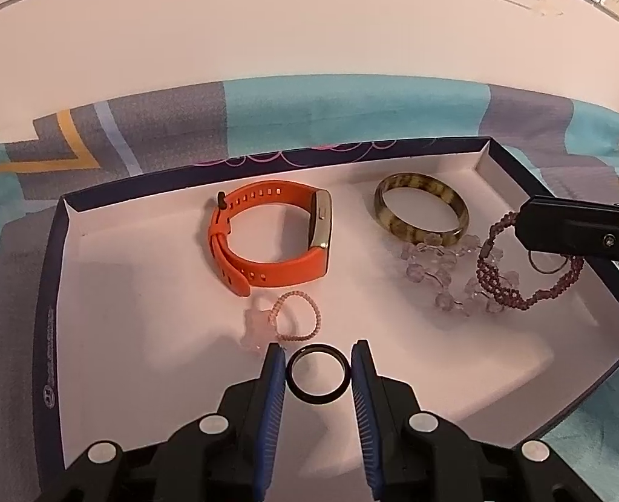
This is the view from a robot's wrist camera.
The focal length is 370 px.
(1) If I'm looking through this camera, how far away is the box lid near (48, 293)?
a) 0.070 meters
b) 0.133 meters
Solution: b
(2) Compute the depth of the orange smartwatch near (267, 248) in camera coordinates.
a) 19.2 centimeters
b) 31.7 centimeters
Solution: a
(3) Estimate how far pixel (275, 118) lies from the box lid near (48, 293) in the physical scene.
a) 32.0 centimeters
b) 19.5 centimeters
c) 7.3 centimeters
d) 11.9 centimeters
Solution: b
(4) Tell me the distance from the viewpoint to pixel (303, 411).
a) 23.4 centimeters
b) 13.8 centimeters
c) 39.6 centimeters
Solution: b
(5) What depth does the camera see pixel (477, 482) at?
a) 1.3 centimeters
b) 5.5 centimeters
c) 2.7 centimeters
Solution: b
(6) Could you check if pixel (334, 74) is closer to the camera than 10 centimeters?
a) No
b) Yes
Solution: a
